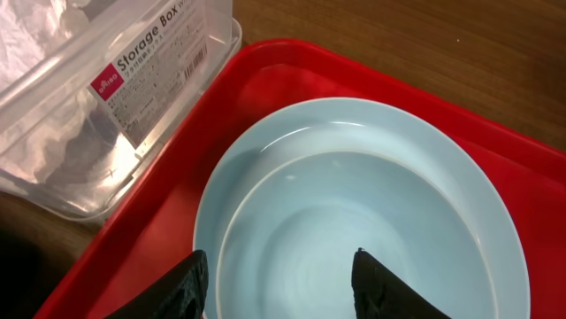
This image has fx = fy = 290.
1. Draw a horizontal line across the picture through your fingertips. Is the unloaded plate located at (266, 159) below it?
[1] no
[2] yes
[1] no
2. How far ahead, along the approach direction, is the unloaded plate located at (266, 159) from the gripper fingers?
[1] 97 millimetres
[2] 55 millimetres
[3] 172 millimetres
[1] 97 millimetres
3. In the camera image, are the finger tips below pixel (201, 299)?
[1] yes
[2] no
[2] no
